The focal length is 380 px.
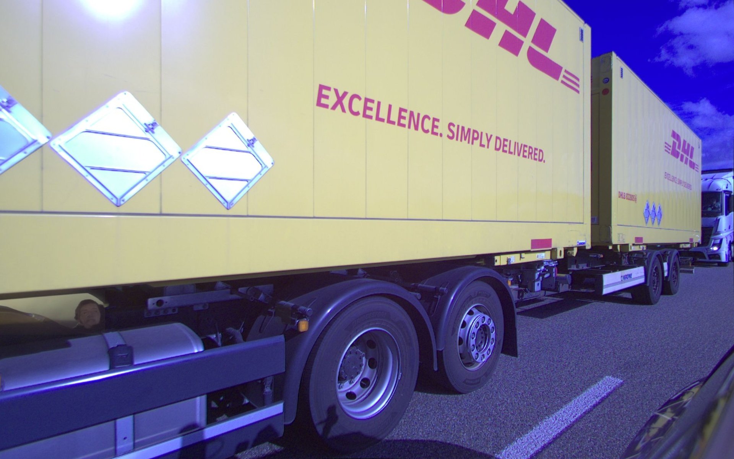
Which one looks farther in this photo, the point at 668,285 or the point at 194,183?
the point at 668,285

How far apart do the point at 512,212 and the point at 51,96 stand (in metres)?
3.49

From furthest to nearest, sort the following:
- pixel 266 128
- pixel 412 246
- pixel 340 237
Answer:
pixel 412 246 > pixel 340 237 > pixel 266 128

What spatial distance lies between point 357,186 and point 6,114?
1.65 metres

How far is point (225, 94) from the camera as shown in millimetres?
1878

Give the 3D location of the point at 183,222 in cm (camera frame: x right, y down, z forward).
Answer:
(-83, -1, 176)

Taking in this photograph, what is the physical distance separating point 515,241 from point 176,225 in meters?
3.08

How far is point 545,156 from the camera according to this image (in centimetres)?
412

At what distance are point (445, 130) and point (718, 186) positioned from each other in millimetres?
18556

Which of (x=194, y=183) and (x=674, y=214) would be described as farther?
(x=674, y=214)

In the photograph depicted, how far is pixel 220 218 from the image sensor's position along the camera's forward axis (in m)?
1.86

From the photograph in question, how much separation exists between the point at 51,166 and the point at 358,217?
1555mm

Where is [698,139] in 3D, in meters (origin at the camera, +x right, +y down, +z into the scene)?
(8.93, -2.20, 10.07)

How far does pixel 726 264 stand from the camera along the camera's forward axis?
15.9 metres

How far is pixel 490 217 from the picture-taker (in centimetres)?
344

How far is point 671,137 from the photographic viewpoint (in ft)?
26.3

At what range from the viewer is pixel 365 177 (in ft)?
8.16

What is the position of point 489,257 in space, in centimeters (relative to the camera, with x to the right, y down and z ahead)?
(125, 31, 373)

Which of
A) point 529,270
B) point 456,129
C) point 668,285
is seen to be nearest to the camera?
point 456,129

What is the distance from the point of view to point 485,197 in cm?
337

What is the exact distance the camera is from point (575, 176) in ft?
15.2

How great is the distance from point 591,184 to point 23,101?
561 centimetres

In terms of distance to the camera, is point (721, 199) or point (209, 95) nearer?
point (209, 95)
